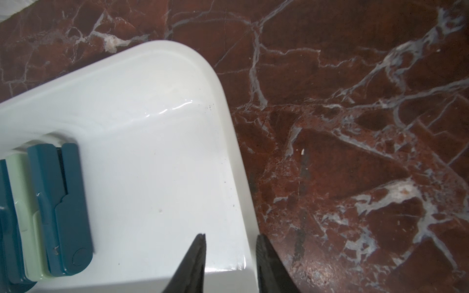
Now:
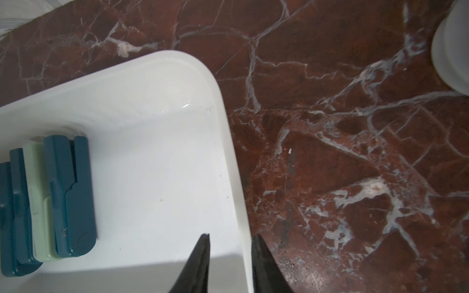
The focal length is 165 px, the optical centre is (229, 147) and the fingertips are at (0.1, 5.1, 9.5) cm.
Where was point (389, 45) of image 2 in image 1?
[418, 22]
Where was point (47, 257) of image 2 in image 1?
[40, 277]
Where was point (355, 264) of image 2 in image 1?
[381, 277]
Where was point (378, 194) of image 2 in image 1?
[407, 198]
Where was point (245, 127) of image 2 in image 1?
[250, 126]
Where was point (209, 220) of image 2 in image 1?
[213, 231]
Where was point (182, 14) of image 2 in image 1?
[174, 0]
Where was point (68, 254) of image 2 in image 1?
[61, 274]
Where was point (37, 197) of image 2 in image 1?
[24, 212]
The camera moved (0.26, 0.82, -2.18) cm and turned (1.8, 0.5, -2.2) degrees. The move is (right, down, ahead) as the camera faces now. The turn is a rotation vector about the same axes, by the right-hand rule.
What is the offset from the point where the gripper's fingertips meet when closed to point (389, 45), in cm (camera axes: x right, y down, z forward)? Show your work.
In image 1: (418, 22)
Lens distortion: small
Corrected for the turn = (418, 22) rotated by (-1.8, -0.5, 2.2) degrees = (415, 38)
Shift in x = 415 − 389 = 26 px
Pixels from centre = 415 − 229 = 186 px
Depth = (focal length × move right − pixels from centre × move ahead) ÷ shift = (165 × 0.26 − 186 × (-2.18)) ÷ 26 = (42.9 − (-405.48)) ÷ 26 = 448.38 ÷ 26 = 17.2 cm
Right of the camera ≈ 16.7 cm
Down from the camera ≈ -10.0 cm
Offset = (right, down, depth) − fingertips = (16.7, -10.0, 17.2) − (0.1, 5.1, 9.5) = (16.6, -15.1, 7.7) cm
Would closing now pinch that exact spot? no
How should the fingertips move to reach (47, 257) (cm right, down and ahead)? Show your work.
In image 1: (40, 277)
Lens distortion: small
Corrected for the turn = (40, 277) rotated by (-1.8, -0.5, 2.2) degrees = (27, 279)
Shift in y = 279 − 257 = 22 px
Pixels from centre = 279 − 147 = 132 px
Depth = (focal length × move down − pixels from centre × move ahead) ÷ shift = (165 × 0.82 − 132 × (-2.18)) ÷ 22 = (135.3 − (-287.76)) ÷ 22 = 423.06 ÷ 22 = 19.2 cm
Right of the camera ≈ -21.3 cm
Down from the camera ≈ 12.1 cm
Offset = (right, down, depth) − fingertips = (-21.3, 12.1, 19.2) − (0.1, 5.1, 9.5) = (-21.4, 7.0, 9.7) cm
Would closing now pinch that exact spot? no
